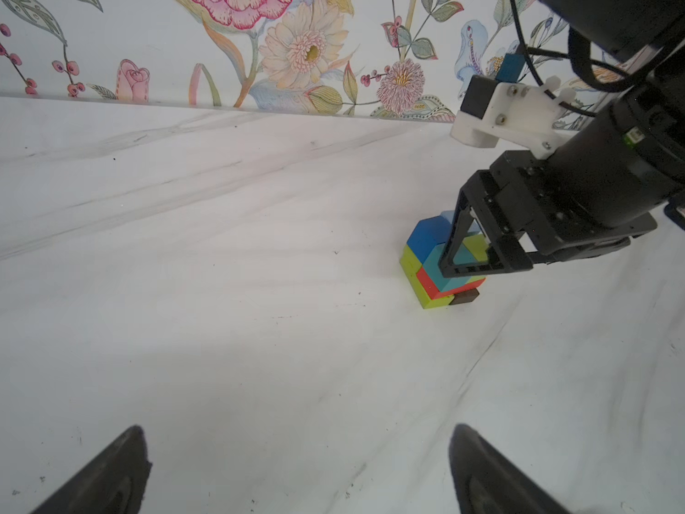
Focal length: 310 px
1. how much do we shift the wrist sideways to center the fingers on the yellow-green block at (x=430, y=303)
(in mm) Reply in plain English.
It's 133 mm right.
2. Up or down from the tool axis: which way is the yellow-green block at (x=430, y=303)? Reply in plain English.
It's down.
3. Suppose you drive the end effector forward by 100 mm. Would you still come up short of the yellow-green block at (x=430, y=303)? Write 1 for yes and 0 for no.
1
